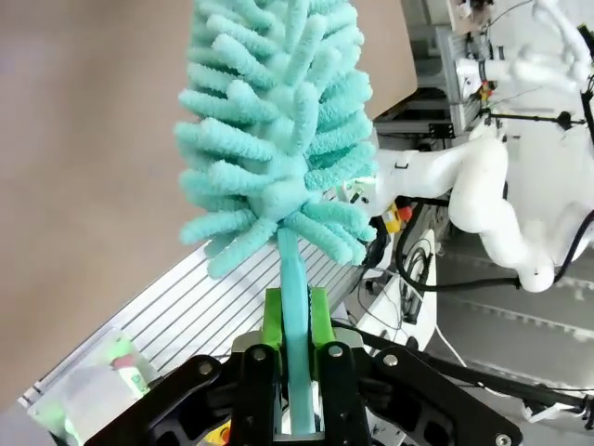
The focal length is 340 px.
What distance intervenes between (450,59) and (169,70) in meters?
1.57

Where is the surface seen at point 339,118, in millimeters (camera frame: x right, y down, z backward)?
(17, -45, -131)

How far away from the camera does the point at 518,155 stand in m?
2.58

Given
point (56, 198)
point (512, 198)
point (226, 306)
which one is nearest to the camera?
point (56, 198)

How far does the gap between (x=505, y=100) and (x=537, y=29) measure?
0.65 m

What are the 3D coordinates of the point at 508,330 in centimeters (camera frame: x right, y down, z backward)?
(185.8, 90.0, -248.4)

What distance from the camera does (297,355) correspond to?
0.12 m

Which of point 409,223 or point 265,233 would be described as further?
point 409,223

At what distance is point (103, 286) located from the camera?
1.101 feet

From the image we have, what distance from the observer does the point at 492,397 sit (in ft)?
6.81

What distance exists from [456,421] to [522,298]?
134.02 inches

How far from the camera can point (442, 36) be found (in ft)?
4.55

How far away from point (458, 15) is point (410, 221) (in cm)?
123.0

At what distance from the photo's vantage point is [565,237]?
64.8 cm

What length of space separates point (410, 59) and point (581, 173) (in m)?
2.83

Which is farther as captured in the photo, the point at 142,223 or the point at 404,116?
the point at 404,116

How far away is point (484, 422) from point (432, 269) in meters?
1.21

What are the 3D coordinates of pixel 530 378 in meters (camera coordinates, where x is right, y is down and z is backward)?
(1.854, 1.197, -2.041)

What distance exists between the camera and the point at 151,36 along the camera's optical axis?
32.0 cm

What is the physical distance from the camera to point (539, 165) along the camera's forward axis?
2505 mm

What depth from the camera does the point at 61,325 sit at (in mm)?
300

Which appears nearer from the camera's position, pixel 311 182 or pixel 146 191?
pixel 311 182

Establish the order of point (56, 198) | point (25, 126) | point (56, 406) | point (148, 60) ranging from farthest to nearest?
point (56, 406)
point (148, 60)
point (56, 198)
point (25, 126)
